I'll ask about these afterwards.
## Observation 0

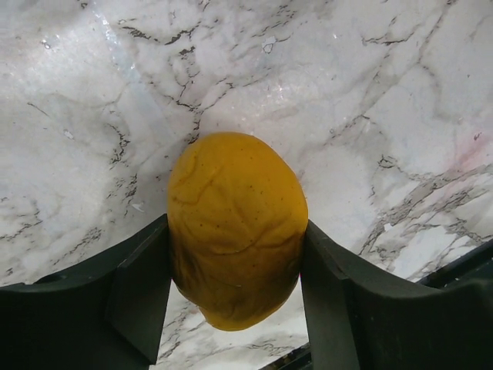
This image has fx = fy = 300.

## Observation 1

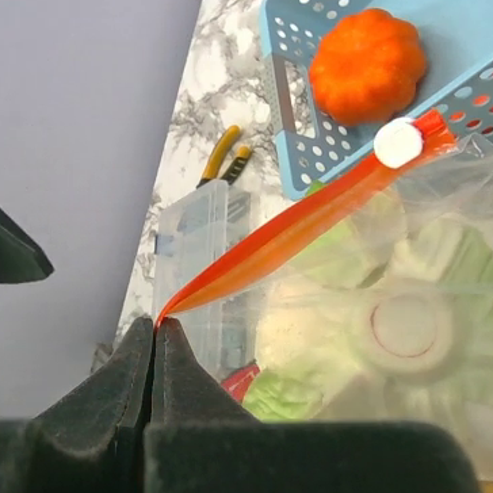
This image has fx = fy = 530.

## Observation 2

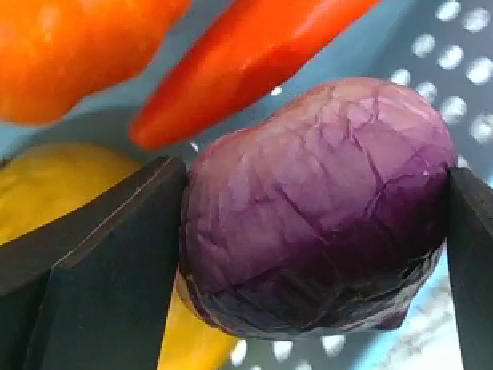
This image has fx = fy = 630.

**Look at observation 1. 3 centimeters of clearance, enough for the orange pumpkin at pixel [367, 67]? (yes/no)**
No.

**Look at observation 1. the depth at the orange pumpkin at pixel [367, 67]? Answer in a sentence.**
I'd say 37.2 centimeters.

